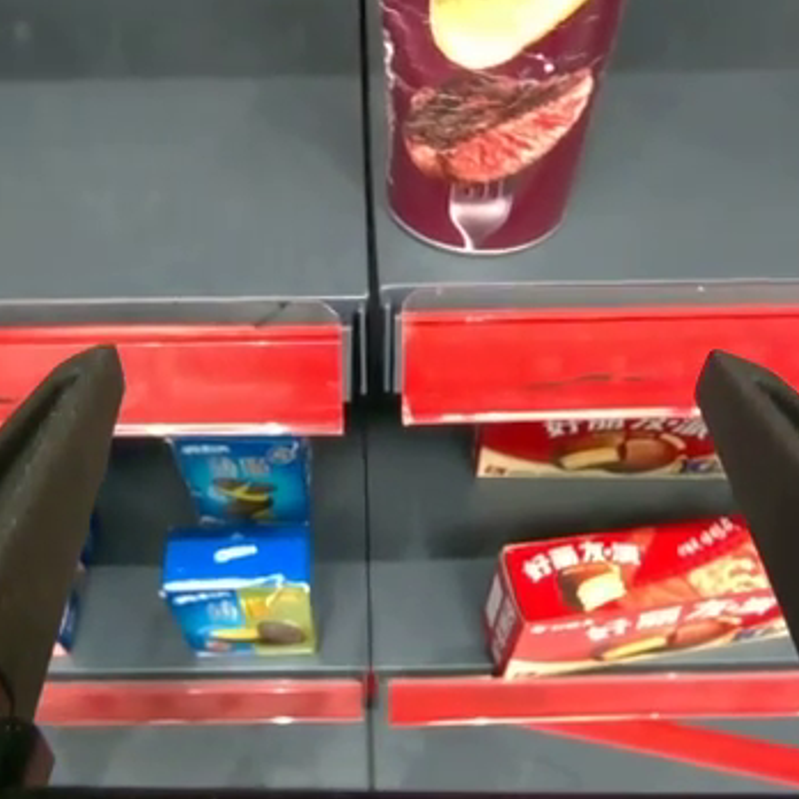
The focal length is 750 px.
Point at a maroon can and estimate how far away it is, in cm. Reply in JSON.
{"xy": [494, 42], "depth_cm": 20.5}
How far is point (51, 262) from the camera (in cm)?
26.5
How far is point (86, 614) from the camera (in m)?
0.595
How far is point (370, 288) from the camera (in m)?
0.263
